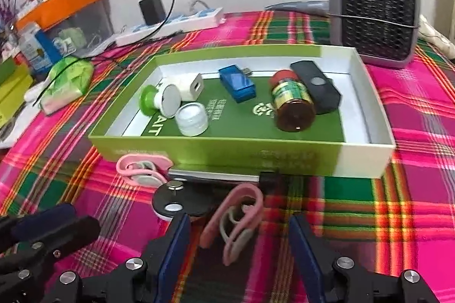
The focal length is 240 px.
Operator: To turn away from the black remote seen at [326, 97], should the wrist camera pan right or left?
Robot: left
Operator: To centre the black remote in view, should the wrist camera pan left or right?
Robot: right
